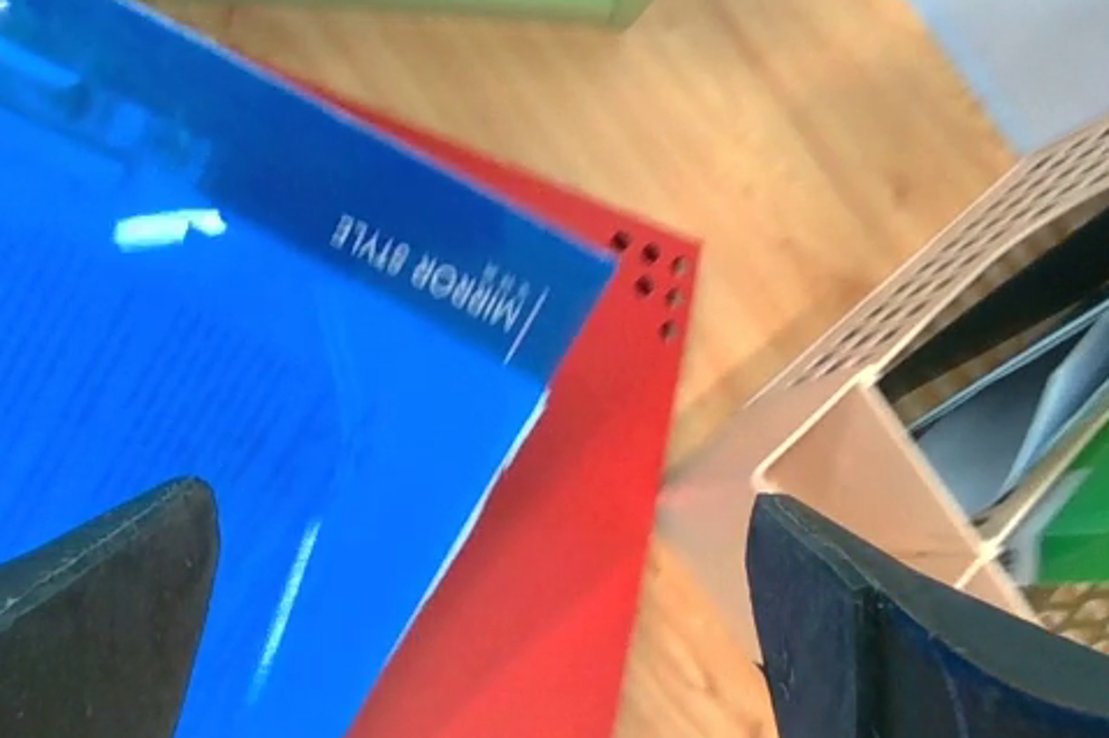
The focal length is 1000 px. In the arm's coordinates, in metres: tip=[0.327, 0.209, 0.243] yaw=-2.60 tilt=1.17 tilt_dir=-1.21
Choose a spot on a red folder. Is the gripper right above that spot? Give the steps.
Red folder: at (495, 699)
Spot straight below the gripper: (301, 573)
Offset right in the picture ≈ 0.083 m
Offset up in the picture ≈ -0.040 m
Picture right, in the arm's axes = (cos(yaw), sin(yaw)) = (cos(-2.60), sin(-2.60)) = (-0.857, -0.516)
Picture up, in the arm's axes = (-sin(yaw), cos(yaw)) = (0.516, -0.857)
Move = offset right × picture right + offset up × picture up = 0.083 × (-0.857, -0.516) + (-0.040) × (0.516, -0.857) = (-0.092, -0.009) m
Goal = tip + move = (0.327, 0.209) + (-0.092, -0.009) = (0.235, 0.200) m
Distance to move = √((-0.092)² + (-0.009)²) = 0.092 m
Lined up (within 0.02 m)? 0.092 ≥ 0.02, so no
